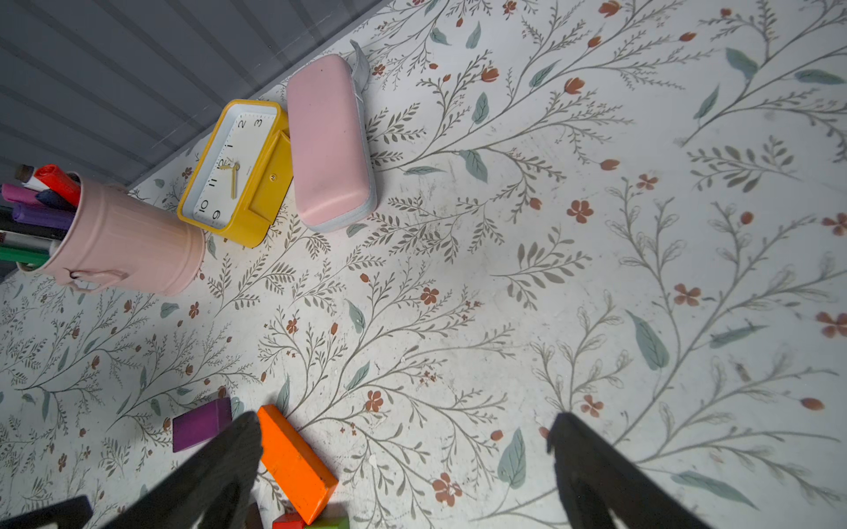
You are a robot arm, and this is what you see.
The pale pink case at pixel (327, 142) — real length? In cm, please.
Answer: 17.0 centimetres
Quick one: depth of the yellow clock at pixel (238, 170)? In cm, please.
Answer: 32.8 centimetres
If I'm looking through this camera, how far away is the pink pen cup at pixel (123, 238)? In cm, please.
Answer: 28.4 centimetres
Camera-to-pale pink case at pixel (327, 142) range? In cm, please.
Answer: 27.2 centimetres
